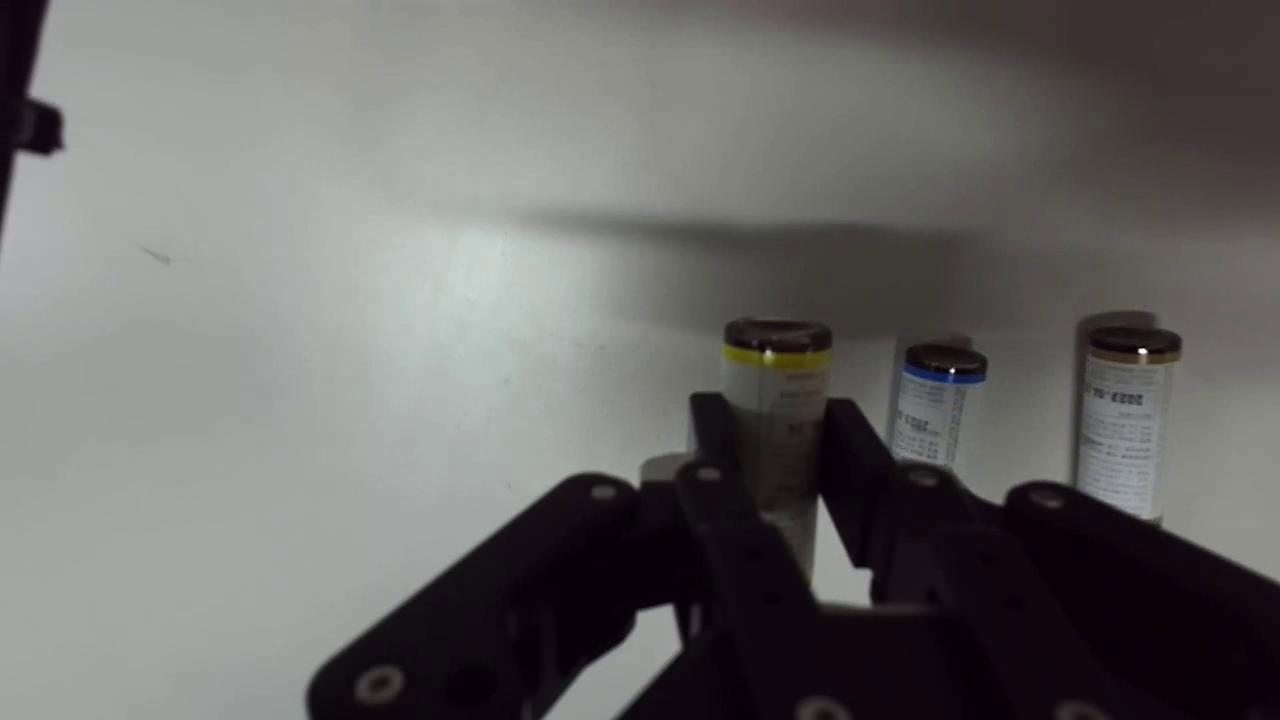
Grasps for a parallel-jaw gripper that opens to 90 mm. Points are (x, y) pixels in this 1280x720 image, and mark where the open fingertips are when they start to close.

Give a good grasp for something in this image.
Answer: [[1038, 416], [1175, 411]]

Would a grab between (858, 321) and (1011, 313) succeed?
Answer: No

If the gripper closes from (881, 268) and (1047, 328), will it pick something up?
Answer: No

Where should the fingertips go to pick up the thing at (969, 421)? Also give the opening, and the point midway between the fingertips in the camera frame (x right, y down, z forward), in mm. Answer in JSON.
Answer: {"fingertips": [[858, 387], [998, 402]], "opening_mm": 45, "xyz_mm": [92, 10, 237]}

